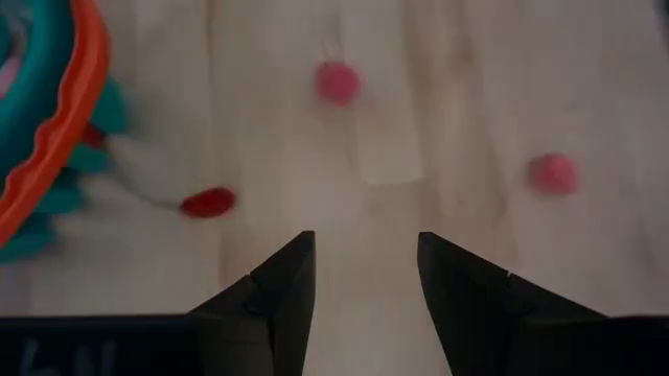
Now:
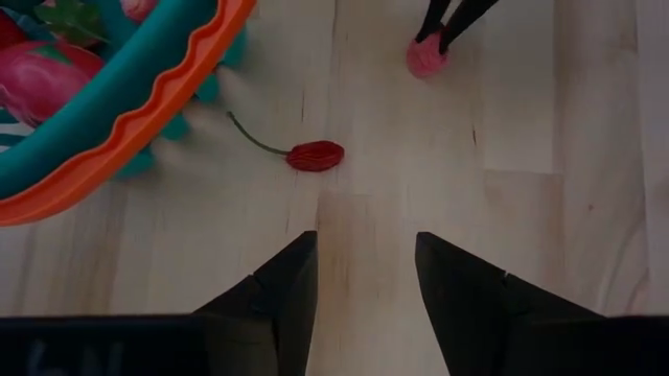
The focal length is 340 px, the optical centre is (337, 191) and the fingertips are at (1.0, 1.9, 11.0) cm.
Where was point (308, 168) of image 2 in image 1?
[206, 214]
